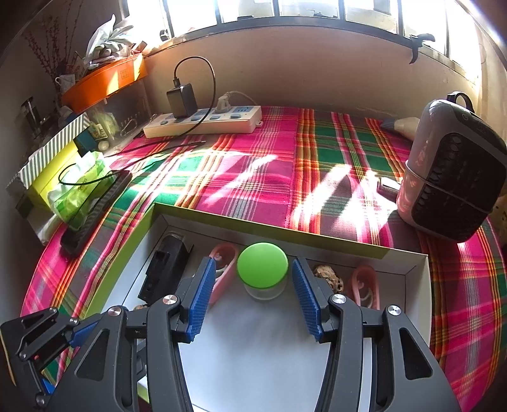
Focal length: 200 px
Input: The power strip won't move. To reach it, does the box at (254, 357) go up or down in the image?
Output: up
Input: which way does the plaid cloth at (305, 170) move in the image to get to the green lid, up or down?
Output: down
Input: When the power strip is moved over to the box at (254, 357), does it end up farther from the camera or closer to it?
Output: closer
